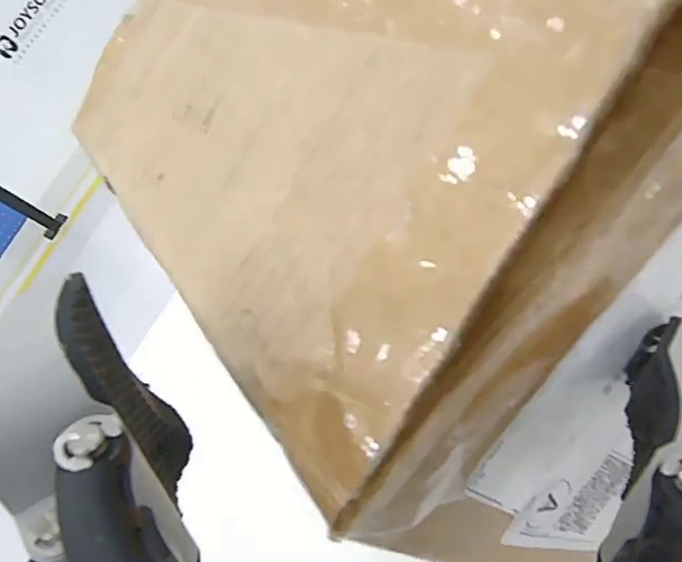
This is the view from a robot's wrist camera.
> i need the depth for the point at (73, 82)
Approximately 261.3cm.
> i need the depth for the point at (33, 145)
Approximately 255.7cm.
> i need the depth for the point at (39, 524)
Approximately 8.3cm.
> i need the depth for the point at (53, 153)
Approximately 262.3cm.
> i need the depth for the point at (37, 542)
Approximately 7.9cm.
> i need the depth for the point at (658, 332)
Approximately 11.3cm.
